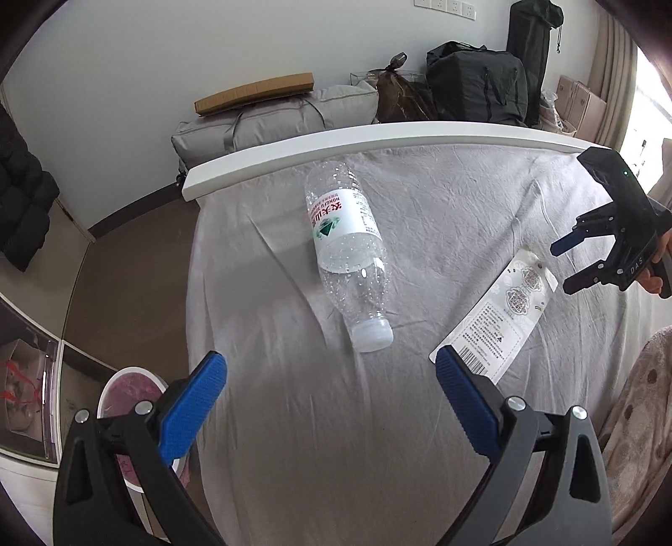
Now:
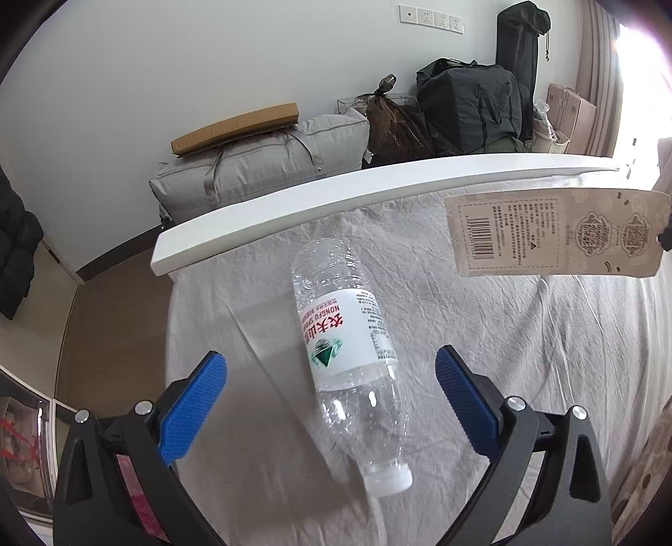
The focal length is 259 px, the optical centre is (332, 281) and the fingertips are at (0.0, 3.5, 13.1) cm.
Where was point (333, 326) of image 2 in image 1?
[334, 209]
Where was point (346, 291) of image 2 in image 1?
[345, 190]
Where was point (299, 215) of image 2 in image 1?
[312, 154]
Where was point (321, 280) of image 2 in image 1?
[327, 189]
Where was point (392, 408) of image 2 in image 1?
[378, 285]
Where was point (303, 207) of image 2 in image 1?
[315, 148]
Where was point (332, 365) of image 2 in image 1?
[331, 234]
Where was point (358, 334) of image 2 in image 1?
[353, 214]
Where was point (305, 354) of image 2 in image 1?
[312, 244]
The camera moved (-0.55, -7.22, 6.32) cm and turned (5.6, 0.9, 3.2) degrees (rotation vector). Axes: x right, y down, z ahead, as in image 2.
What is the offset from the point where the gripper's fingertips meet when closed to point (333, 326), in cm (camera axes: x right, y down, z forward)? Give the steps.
In image 1: (334, 209)
Lens distortion: small
With the camera's turn undone = (334, 209) rotated by (-5.6, -0.9, -3.2) degrees = (327, 236)
Disparity in y = 236 − 326 = -90 px
Pixels from centre = 236 − 281 = -45 px
Depth = (focal length × move down − pixels from centre × move ahead) ÷ disparity = (259 × (-7.22) − (-45) × 6.32) ÷ (-90) = (-1869.98 − (-284.4)) ÷ (-90) = -1585.58 ÷ (-90) = 17.6 cm
Right of the camera = (x − centre x) × depth ÷ focal length = (333 − 332) × 17.6 ÷ 259 = 0.1 cm
Down from the camera = (y − centre y) × depth ÷ focal length = (326 − 281) × 17.6 ÷ 259 = 3.1 cm
From the fingertips = (right, down, depth) − fingertips = (0.1, 3.1, 17.6) − (0.0, 3.5, 13.1) = (0.1, -0.4, 4.5) cm
Between the fingers? no
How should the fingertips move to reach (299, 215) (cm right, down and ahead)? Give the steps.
In image 1: (312, 154)
Lens distortion: too large to triangulate
Estimated depth ≈ 30.5 cm
Right of the camera ≈ -3.9 cm
Down from the camera ≈ -8.0 cm
From the fingertips = (right, down, depth) − fingertips = (-3.9, -8.0, 30.5) − (0.0, 3.5, 13.1) = (-3.9, -11.5, 17.4) cm
Between the fingers? no
